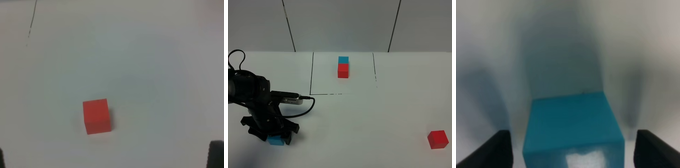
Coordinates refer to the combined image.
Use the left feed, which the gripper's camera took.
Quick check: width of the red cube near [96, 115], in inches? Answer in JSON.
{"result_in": 1.3}

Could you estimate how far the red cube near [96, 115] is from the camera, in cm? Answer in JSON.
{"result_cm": 26.6}

